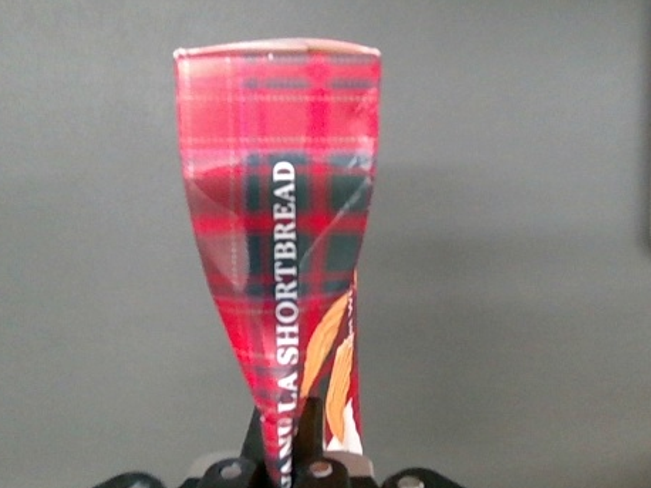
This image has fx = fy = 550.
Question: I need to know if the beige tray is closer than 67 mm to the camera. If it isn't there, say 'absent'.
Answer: absent

